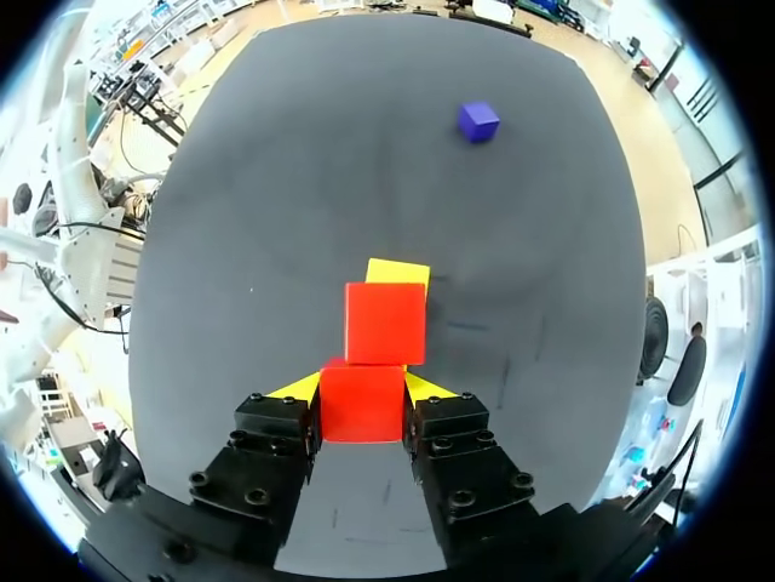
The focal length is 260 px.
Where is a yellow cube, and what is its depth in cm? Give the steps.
Position in the image: (399, 272)
Opposite edges: (367, 269), (429, 280)
Span in the image = sqrt((429 - 367)^2 + (280 - 269)^2) = 63 px
Physical span ≈ 3.0 cm
Depth = focal length * physical span / span in the image = 260 * 3.0 / 63 = 12.4 cm
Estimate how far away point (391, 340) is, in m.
0.09
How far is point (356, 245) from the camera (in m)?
0.22
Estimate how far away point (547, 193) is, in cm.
20.6
